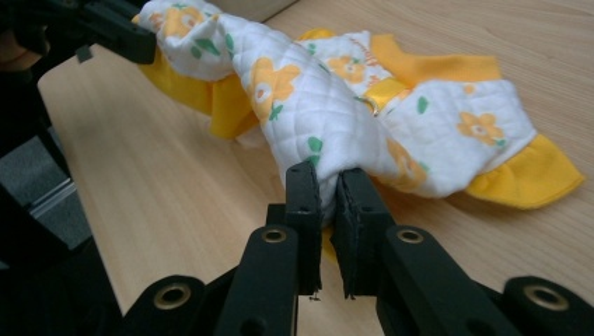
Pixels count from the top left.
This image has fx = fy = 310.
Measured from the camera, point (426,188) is 16.2 centimeters away.
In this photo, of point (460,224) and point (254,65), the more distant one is point (460,224).
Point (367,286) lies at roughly 7.9 centimeters from the camera.
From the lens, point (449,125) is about 18.8 centimeters away.
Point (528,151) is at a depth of 17.6 centimeters.
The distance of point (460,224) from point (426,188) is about 3.4 centimeters.
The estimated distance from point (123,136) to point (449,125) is 28.7 centimeters.
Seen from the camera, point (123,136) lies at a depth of 29.9 centimeters.
